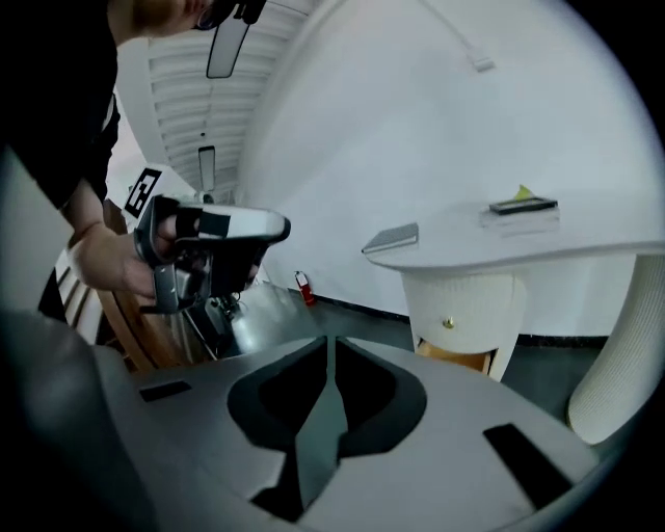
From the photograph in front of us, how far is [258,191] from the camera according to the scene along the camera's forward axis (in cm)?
223.8

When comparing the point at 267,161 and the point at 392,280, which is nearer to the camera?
the point at 392,280

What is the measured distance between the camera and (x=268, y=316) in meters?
2.313

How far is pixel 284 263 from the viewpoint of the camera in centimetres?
263.6

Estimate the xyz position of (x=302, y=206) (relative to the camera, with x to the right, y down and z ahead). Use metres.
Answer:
(-0.297, -0.564, 1.522)

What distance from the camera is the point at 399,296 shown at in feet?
3.628

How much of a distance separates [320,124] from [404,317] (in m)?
1.623

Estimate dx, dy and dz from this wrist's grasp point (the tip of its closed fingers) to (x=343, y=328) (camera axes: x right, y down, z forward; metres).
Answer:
(0.116, 0.598, 1.337)

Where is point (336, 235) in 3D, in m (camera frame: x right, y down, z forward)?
(0.034, -0.230, 1.346)

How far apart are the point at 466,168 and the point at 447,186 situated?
0.119m

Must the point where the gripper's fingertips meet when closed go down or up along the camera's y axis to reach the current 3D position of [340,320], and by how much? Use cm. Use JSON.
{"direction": "down", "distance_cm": 57.2}

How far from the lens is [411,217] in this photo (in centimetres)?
79.5

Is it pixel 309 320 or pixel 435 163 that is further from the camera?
pixel 309 320

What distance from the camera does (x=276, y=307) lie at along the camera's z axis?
257.1 cm

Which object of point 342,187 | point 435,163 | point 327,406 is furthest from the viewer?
point 342,187

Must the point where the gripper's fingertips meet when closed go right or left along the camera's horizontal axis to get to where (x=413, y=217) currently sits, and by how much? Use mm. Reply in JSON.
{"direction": "right", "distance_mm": 452}

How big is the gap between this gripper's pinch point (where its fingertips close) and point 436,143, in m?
0.879

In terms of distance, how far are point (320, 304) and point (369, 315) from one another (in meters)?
0.805

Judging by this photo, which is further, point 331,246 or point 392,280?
point 331,246

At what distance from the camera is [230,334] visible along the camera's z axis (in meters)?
2.025

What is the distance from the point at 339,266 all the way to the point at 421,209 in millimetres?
929

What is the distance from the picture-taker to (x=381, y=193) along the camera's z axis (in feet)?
2.856

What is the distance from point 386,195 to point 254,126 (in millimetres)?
2081

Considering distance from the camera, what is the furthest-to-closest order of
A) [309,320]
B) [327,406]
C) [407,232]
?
[309,320], [327,406], [407,232]

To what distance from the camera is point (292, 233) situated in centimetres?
194.6

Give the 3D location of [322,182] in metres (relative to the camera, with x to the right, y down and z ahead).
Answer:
(-0.077, -0.643, 1.184)

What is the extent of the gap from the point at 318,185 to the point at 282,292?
2575mm
